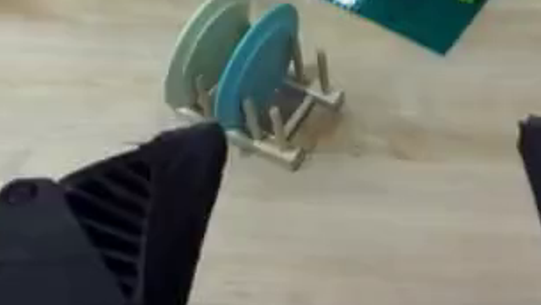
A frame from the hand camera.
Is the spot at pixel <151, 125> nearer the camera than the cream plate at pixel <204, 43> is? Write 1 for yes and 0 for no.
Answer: 0
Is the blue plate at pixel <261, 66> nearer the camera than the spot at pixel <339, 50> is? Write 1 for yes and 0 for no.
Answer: 1
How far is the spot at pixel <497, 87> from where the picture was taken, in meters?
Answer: 0.562 meters.
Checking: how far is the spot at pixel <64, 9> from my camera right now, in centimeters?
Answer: 68.6 centimeters.
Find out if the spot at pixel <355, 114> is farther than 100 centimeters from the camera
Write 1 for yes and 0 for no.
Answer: 0
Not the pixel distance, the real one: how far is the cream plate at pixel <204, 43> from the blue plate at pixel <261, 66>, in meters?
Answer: 0.047 meters.
